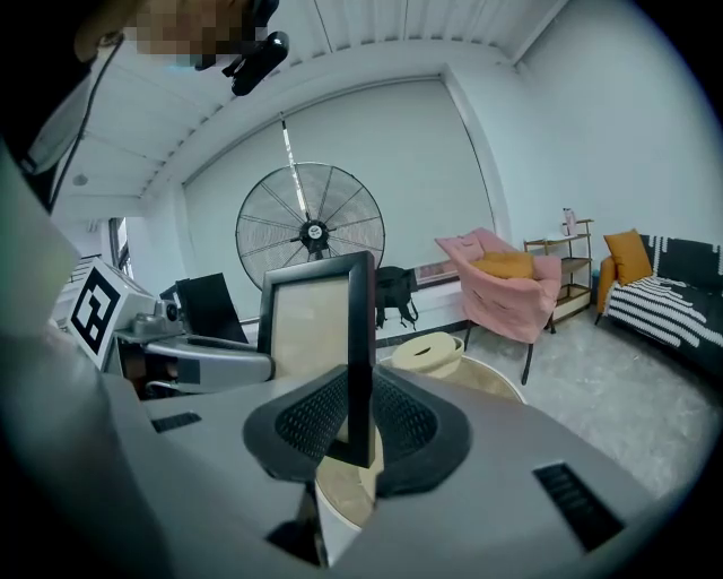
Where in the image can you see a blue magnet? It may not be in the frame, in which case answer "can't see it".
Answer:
can't see it
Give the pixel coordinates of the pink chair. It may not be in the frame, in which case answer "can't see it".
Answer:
(502, 287)
